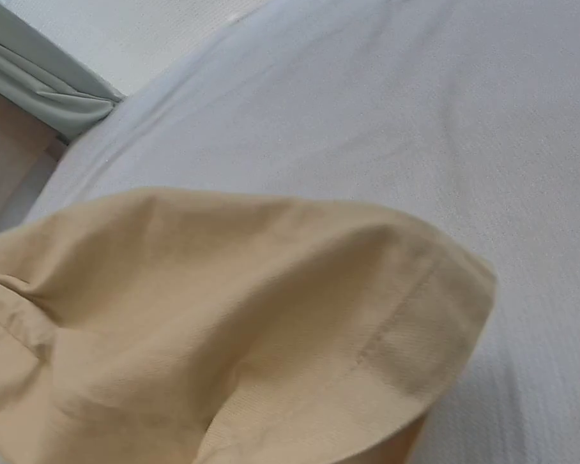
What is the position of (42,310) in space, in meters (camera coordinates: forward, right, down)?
(0.149, -0.139, 0.040)

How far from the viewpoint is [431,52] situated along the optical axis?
0.29m

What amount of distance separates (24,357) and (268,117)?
0.32 m

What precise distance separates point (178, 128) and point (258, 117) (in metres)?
0.20

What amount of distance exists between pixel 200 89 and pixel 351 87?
1.215 ft

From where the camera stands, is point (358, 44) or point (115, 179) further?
point (115, 179)

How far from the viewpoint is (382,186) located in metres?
0.21

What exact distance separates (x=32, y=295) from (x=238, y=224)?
132 mm

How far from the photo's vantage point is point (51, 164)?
3.756 ft

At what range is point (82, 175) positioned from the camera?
710mm

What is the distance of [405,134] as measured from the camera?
0.775 ft

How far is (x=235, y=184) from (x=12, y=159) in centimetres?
119.6

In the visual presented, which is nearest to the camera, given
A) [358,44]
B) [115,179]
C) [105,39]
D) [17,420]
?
[17,420]

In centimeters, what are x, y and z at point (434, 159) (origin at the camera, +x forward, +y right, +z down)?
(20.9, 8.8, -4.6)

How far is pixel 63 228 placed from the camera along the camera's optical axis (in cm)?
16.0

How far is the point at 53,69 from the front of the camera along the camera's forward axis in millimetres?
992

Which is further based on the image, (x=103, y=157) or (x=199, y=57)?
(x=199, y=57)

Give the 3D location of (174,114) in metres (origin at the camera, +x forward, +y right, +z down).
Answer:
(0.575, -0.194, -0.219)

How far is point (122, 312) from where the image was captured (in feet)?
0.46

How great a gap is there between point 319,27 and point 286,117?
0.820 feet

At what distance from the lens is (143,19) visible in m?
1.06

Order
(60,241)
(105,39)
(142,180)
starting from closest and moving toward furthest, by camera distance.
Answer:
(60,241), (142,180), (105,39)
